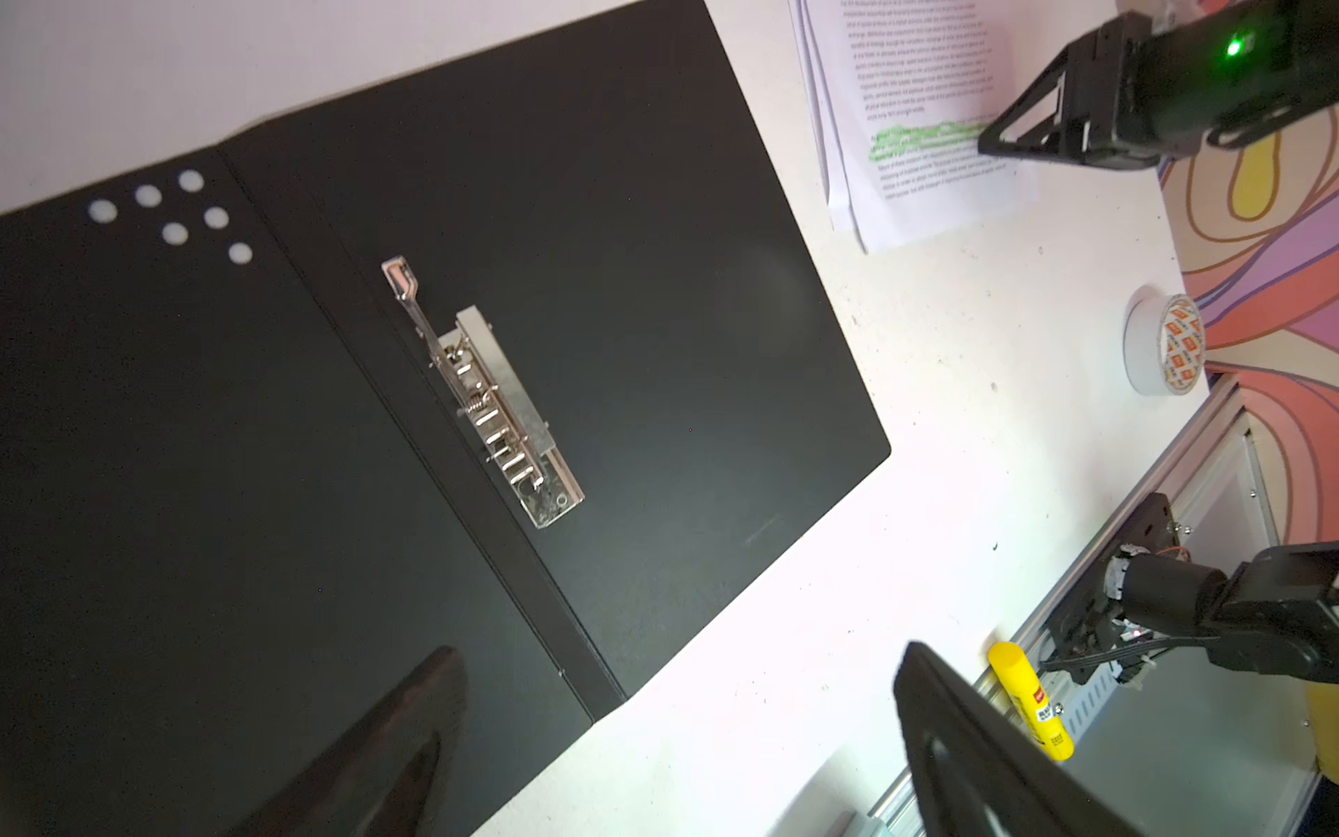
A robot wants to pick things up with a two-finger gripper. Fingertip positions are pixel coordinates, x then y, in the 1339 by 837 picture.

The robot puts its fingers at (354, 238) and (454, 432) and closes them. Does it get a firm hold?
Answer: No

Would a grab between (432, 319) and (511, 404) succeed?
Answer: No

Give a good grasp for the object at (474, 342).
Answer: [[421, 390], [521, 338]]

